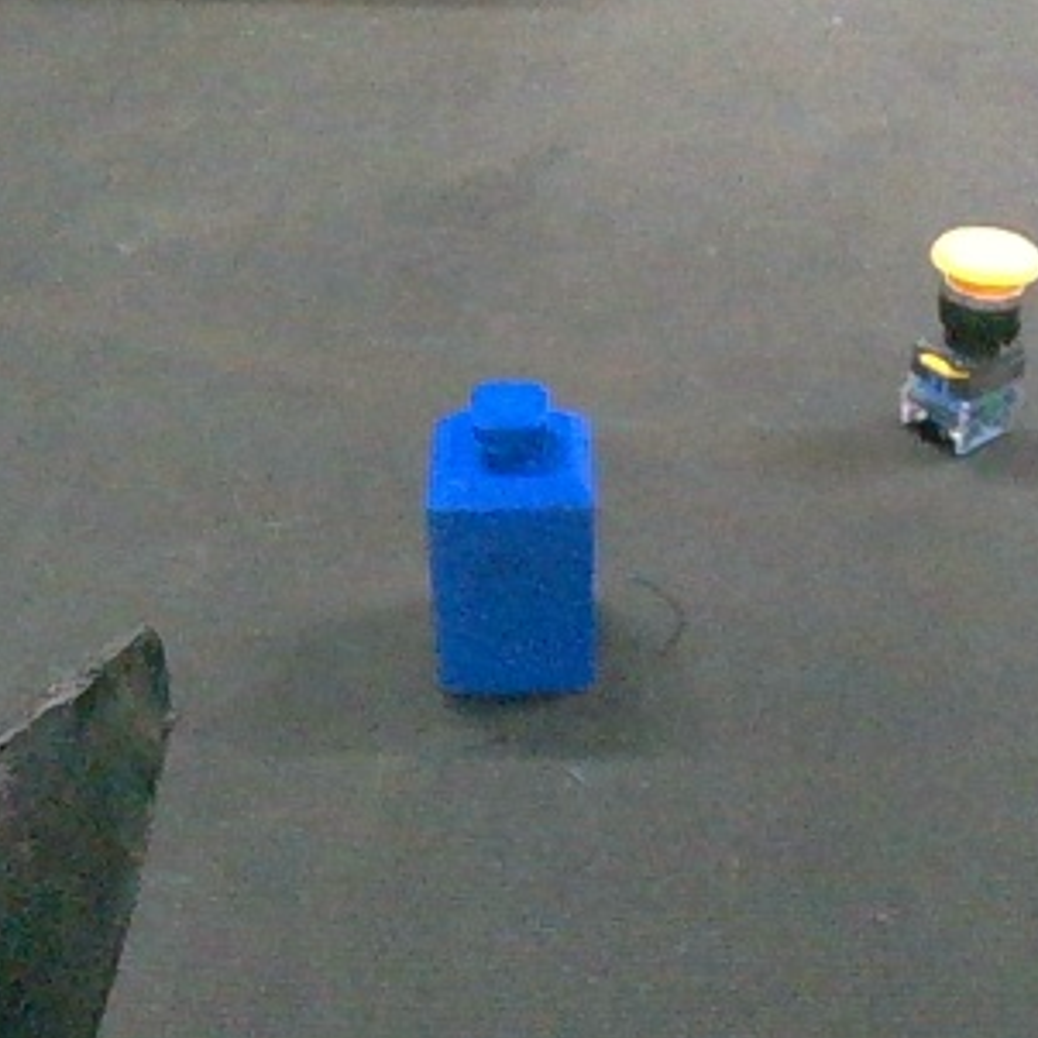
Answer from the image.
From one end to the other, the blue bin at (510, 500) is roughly 95 mm.
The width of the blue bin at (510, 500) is 46 mm.
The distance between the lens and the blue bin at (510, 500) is 381 mm.
